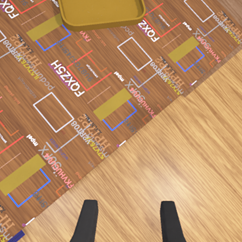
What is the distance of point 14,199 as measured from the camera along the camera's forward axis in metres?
0.310

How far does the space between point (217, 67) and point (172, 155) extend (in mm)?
490

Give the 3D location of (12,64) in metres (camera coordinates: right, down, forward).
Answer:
(-0.149, -0.078, 0.351)

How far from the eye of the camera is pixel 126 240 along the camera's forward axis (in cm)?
114.1

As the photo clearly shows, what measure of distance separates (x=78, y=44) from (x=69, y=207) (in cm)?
93.5

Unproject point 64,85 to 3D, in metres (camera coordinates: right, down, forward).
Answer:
(-0.080, -0.050, 0.355)

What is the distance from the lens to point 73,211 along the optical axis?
1.139 metres

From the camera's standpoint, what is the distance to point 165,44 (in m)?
0.397

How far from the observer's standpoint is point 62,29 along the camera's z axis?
1.234ft

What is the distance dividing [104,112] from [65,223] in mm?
928

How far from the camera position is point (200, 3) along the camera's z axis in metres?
0.428

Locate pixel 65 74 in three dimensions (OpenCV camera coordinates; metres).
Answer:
(-0.079, -0.066, 0.359)

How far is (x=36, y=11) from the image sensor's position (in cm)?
37.7

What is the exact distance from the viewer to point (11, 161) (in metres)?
0.320

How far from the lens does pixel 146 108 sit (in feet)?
1.199
